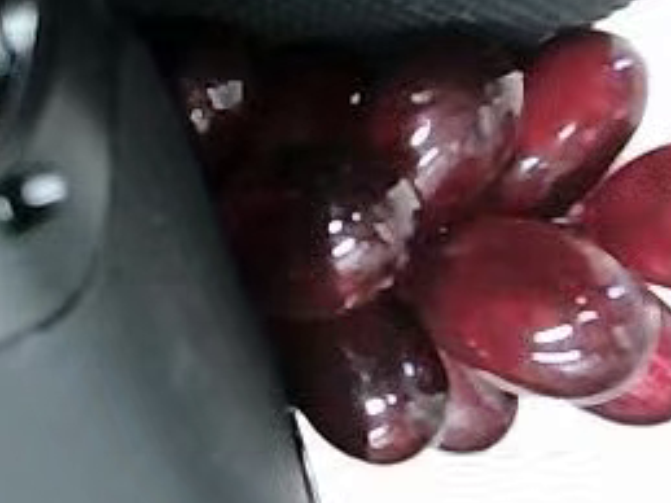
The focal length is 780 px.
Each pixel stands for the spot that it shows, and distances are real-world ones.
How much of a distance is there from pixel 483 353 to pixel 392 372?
11 mm

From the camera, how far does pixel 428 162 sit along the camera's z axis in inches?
3.76

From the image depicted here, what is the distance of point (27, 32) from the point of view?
0.172 feet

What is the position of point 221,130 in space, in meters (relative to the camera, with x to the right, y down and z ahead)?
(-0.014, -0.015, 0.095)

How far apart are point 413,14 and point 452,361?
4.3 centimetres

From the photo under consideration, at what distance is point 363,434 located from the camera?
96 mm

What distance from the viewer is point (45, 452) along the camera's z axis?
59 mm

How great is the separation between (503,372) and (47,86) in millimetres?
67

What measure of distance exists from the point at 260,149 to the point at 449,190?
2.4cm

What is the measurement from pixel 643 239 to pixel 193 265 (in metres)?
0.068

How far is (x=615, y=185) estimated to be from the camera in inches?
4.36

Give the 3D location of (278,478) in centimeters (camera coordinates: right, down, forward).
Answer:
(-0.6, 2.4, 8.1)

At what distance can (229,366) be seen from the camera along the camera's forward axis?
7.1 centimetres

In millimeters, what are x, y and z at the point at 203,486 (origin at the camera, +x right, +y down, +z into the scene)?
(-12, 21, 70)

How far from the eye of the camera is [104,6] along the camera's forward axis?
0.060 metres

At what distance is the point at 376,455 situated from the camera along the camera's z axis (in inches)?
3.82

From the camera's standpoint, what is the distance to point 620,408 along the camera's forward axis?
0.392 feet
